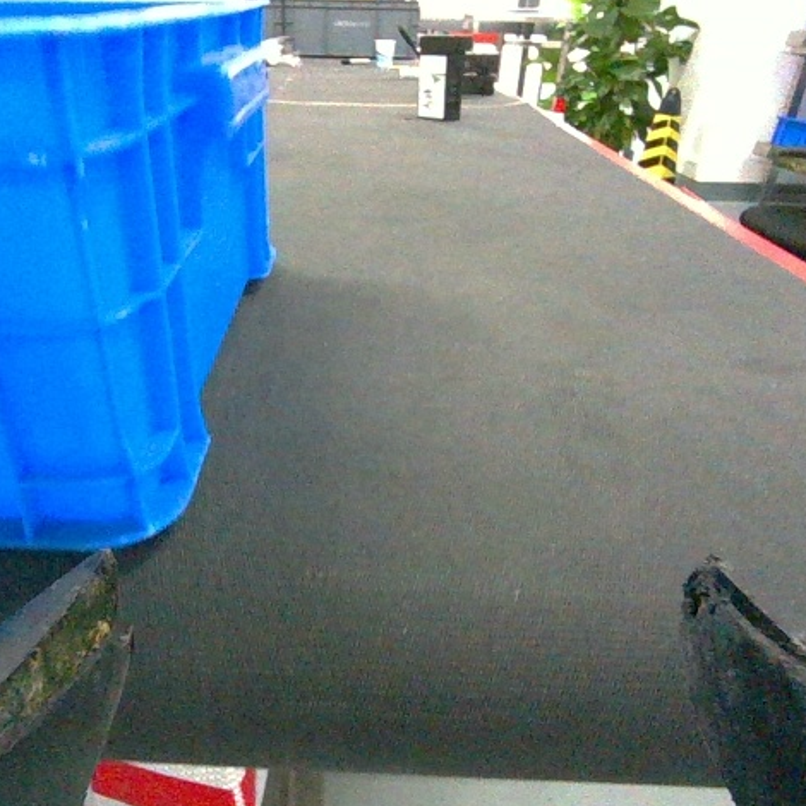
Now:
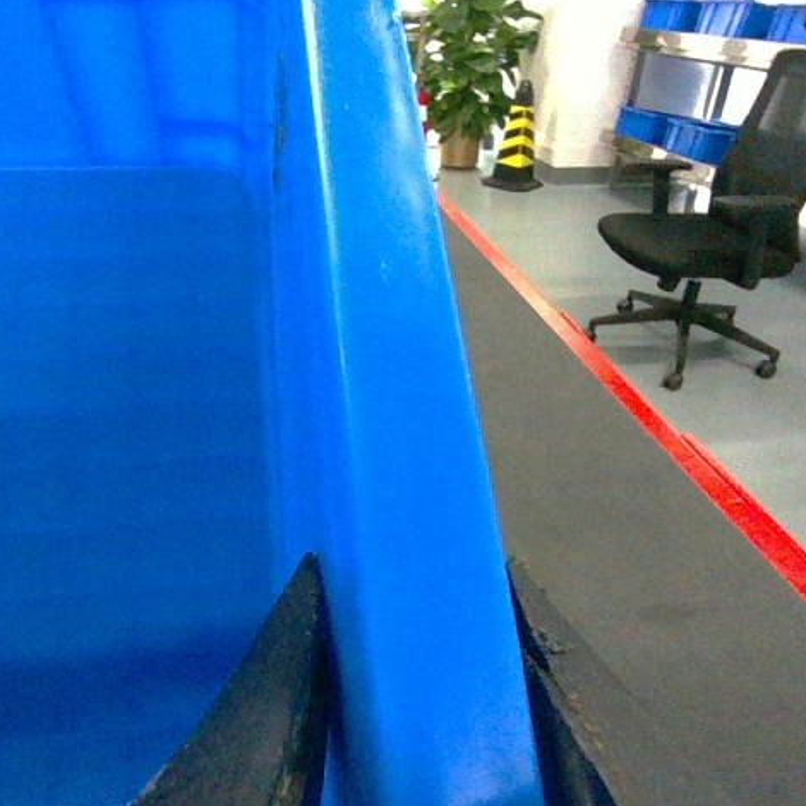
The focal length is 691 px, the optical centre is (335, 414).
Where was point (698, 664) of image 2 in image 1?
[720, 404]
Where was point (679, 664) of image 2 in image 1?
[696, 402]
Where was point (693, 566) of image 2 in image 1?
[740, 343]
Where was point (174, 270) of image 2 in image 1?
out of view
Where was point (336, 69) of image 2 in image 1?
out of view
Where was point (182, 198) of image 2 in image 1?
out of view
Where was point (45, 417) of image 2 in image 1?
out of view
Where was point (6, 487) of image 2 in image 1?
out of view
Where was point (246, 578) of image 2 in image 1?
out of view
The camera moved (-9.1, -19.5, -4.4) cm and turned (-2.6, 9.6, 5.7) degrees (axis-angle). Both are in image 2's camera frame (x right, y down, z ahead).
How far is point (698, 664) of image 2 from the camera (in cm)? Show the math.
In image 1: (720, 404)
Lens distortion: small
With the camera's turn undone = (720, 404) rotated by (2.6, -9.6, -5.7) degrees = (577, 344)
Disparity in y = 344 - 664 = -320 px
Pixels from centre = 344 - 414 = -70 px
Depth = (focal length * move down - pixels from centre * move ahead) / disparity = (691 * (-19.5) - (-70) * (-4.4)) / (-320) = (-13474.5 - 308) / (-320) = -13782.5 / (-320) = 43.1 cm
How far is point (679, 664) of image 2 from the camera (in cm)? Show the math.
In image 1: (696, 402)
Lens distortion: small
With the camera's turn undone = (696, 402) rotated by (2.6, -9.6, -5.7) degrees = (556, 344)
Disparity in y = 344 - 664 = -320 px
Pixels from centre = 344 - 414 = -70 px
Depth = (focal length * move down - pixels from centre * move ahead) / disparity = (691 * (-19.5) - (-70) * (-4.4)) / (-320) = (-13474.5 - 308) / (-320) = -13782.5 / (-320) = 43.1 cm
